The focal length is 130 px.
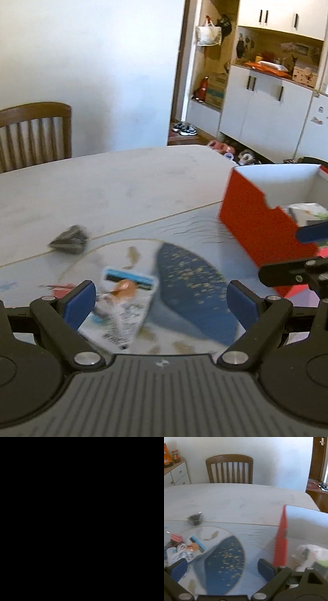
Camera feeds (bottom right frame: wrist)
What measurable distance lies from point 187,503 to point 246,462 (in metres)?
0.80

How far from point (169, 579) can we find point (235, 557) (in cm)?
25.6

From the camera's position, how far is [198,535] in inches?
14.23

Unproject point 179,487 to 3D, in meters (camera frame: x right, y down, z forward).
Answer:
(-0.365, -0.188, 0.631)

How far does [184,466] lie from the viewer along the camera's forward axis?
1.12 metres

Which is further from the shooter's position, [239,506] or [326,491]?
[326,491]

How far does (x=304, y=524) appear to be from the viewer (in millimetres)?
322

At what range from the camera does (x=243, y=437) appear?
994mm

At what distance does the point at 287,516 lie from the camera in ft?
1.04

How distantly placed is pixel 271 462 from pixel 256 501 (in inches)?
32.07

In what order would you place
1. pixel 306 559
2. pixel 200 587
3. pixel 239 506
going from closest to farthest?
pixel 306 559 < pixel 200 587 < pixel 239 506

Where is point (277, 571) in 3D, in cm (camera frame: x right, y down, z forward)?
(2.6, 4.0, 9.3)

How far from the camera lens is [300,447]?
0.99 m

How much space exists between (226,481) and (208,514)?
36.07 inches

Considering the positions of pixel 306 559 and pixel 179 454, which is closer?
pixel 306 559

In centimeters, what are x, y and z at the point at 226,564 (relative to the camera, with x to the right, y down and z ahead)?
(-4.6, 11.1, 29.4)

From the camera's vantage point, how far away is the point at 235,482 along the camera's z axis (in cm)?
127.1

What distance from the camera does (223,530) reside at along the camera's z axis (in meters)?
0.38

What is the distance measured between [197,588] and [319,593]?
0.26m

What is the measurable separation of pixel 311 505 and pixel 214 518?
41.6cm

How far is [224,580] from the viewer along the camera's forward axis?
26.0 cm

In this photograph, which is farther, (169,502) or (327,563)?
(169,502)

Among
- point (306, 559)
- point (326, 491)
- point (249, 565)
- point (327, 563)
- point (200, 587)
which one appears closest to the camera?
point (327, 563)
